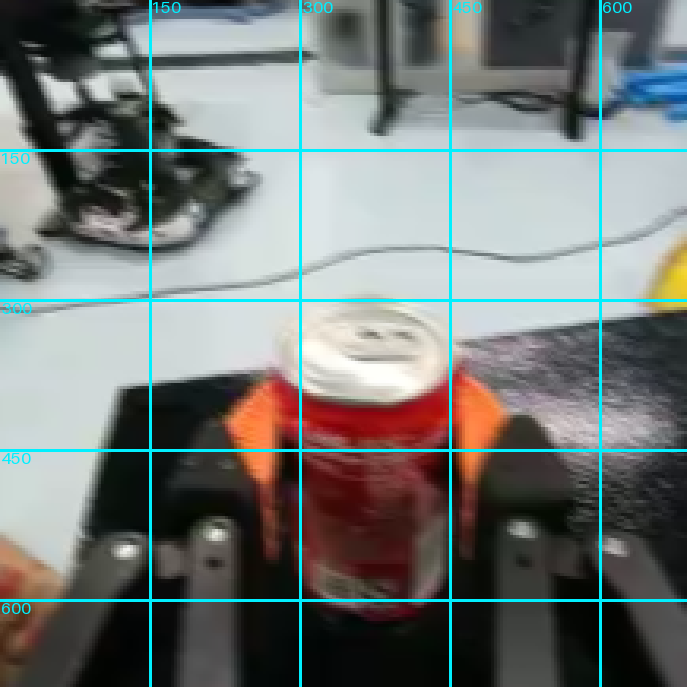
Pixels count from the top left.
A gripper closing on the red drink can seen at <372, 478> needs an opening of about 4.4 cm.
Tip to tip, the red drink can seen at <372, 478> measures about 11.1 cm.
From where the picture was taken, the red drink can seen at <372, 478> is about 16.5 cm away.
